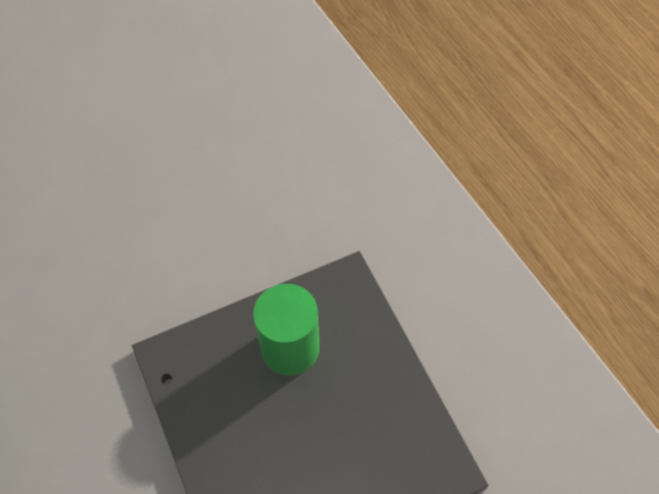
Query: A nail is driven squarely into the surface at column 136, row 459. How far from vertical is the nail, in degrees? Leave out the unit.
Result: 0
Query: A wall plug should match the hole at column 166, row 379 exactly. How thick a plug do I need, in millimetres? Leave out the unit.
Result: 7
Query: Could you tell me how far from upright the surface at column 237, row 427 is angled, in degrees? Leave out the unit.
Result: 90
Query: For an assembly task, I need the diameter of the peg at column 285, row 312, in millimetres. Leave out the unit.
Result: 33
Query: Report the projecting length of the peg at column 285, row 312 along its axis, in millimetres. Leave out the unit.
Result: 48
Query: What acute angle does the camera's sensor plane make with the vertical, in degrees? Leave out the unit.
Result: 61
